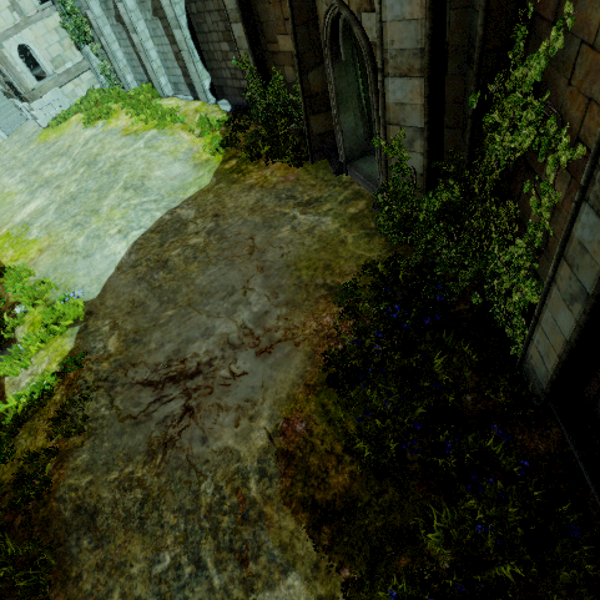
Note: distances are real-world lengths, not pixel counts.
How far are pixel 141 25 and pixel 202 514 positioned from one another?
1860cm

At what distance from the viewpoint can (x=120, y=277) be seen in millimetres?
10236

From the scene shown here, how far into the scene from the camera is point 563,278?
459cm

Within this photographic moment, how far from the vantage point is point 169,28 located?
1503cm

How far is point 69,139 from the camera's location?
18870mm

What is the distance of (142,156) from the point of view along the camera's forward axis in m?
14.1

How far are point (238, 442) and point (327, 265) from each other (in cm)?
401

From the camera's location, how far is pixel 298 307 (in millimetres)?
8079

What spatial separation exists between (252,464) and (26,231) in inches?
475

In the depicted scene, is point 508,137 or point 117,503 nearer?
point 508,137

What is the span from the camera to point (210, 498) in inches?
243

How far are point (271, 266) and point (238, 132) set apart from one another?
23.1 feet

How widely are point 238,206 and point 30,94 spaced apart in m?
18.0

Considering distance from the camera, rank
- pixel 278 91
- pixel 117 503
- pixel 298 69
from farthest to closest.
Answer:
pixel 278 91
pixel 298 69
pixel 117 503

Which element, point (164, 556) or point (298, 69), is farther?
point (298, 69)

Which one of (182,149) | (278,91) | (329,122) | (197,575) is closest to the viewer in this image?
(197,575)

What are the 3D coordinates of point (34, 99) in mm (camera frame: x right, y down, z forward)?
(-14666, -11104, 20224)

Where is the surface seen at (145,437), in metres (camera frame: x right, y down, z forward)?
(-2.81, 2.46, 7.08)

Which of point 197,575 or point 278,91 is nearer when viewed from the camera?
point 197,575

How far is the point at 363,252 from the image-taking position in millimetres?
8603

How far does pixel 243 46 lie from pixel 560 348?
12303mm

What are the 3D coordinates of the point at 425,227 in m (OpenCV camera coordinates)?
(2.34, -1.39, 7.77)

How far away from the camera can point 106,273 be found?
10.6 m
